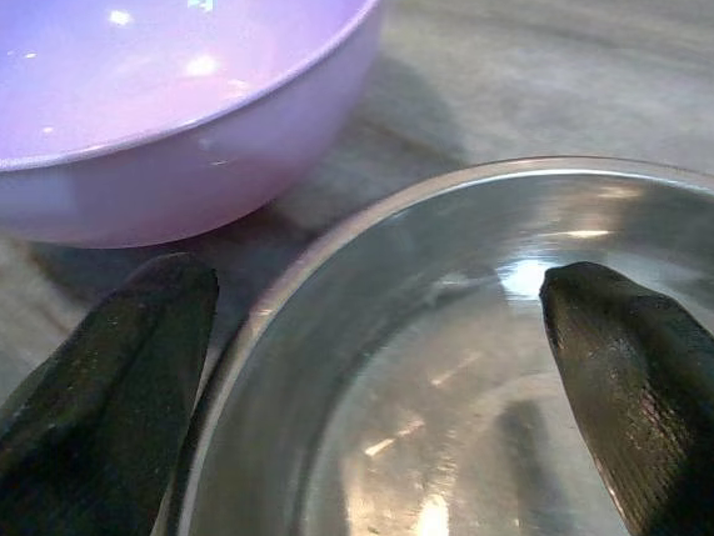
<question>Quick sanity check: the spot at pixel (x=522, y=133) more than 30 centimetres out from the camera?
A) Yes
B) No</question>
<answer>B)</answer>
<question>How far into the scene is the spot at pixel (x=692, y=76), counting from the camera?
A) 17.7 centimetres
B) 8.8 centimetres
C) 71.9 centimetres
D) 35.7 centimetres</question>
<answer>A)</answer>
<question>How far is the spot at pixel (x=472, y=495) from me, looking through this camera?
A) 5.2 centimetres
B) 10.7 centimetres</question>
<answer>B)</answer>
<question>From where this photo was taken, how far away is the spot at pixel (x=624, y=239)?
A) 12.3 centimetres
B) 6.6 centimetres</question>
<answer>A)</answer>
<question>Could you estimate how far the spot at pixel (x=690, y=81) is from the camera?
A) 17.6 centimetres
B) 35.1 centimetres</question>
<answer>A)</answer>
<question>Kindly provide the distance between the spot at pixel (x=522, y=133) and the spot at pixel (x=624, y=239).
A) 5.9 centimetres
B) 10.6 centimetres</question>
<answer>A)</answer>
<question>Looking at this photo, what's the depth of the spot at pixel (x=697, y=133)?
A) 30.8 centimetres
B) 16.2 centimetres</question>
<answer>B)</answer>
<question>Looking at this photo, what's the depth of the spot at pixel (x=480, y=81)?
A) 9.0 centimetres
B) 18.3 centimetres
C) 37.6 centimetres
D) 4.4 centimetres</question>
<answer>B)</answer>
